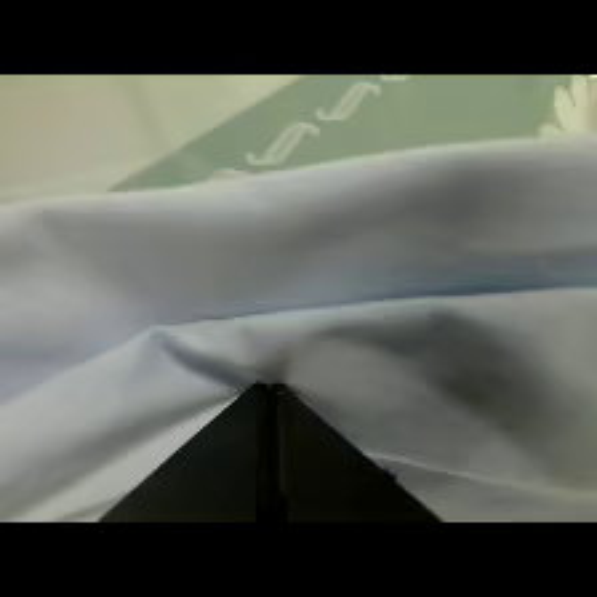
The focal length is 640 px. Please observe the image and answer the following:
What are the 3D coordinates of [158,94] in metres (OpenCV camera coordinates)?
(-0.036, -0.064, 0.192)

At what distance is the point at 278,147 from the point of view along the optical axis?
0.218m

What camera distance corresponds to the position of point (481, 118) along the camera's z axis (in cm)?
26.5

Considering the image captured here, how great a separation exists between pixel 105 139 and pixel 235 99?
0.152ft

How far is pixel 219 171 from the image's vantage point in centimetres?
20.7

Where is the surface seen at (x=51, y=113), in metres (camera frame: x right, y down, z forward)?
(-0.063, -0.054, 0.178)

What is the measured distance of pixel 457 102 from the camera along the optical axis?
259 millimetres

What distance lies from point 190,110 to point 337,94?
59 millimetres

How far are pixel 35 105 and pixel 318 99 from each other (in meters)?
0.096

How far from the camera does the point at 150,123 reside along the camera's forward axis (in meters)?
0.192

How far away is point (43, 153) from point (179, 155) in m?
0.041

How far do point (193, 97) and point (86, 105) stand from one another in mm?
33

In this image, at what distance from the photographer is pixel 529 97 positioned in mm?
275

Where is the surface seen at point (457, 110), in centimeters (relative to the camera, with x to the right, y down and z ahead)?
(7.2, -8.0, 25.9)

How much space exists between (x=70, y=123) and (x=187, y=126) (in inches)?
1.41

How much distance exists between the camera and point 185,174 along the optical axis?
0.200m

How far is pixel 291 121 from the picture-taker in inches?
8.63

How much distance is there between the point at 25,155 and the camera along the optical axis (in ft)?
0.575
